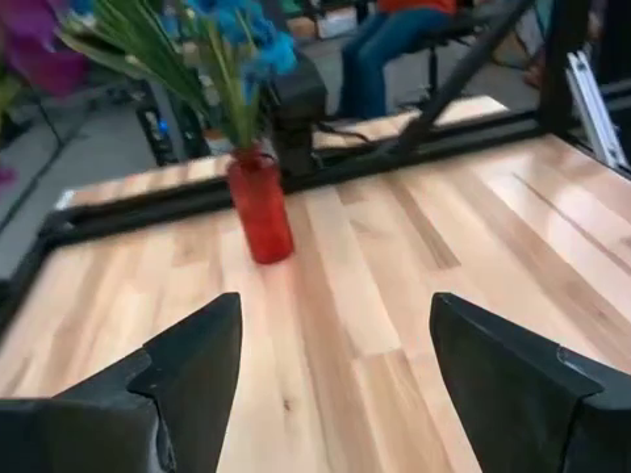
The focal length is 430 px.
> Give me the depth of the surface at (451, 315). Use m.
0.094 m
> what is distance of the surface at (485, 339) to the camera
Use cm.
8.1 cm
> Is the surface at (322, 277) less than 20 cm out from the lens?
no
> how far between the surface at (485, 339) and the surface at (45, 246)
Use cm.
62.5 cm
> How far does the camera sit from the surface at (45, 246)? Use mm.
560 mm
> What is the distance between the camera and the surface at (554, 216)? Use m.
0.468 m
